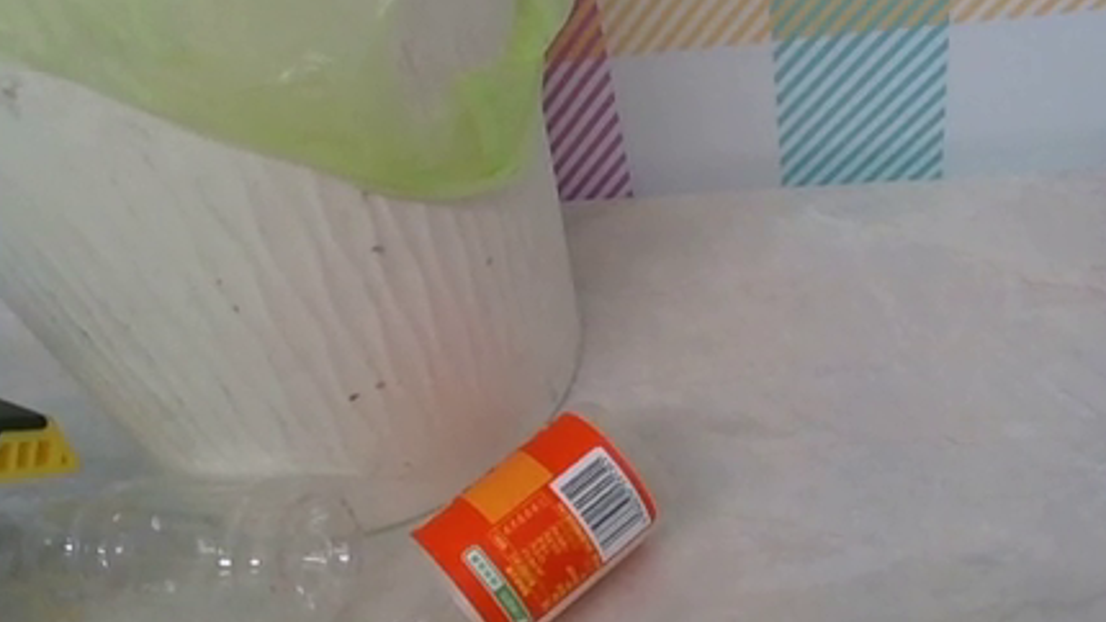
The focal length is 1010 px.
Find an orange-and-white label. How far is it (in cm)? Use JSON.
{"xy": [543, 525], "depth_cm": 35.5}
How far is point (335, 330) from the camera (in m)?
0.35
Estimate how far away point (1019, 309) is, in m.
0.46
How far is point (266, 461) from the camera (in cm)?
40.1
